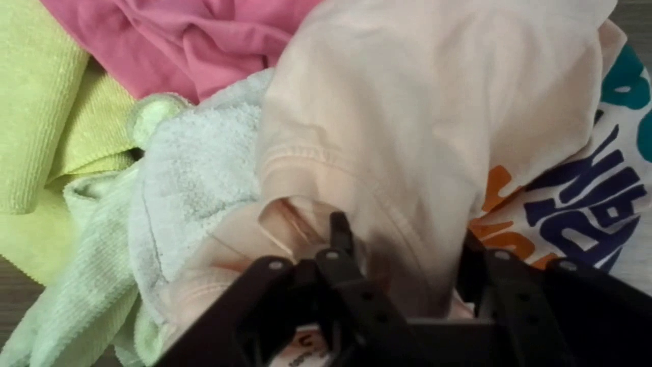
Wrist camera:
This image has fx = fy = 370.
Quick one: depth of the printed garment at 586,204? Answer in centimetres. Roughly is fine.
~18 centimetres.
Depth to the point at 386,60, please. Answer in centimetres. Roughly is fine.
~15 centimetres.
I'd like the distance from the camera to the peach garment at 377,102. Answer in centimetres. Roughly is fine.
~15 centimetres.
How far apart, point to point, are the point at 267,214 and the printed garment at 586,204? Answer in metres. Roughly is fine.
~0.15 metres.
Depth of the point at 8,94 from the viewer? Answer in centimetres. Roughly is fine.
~20 centimetres.
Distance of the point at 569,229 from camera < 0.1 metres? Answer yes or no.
No.
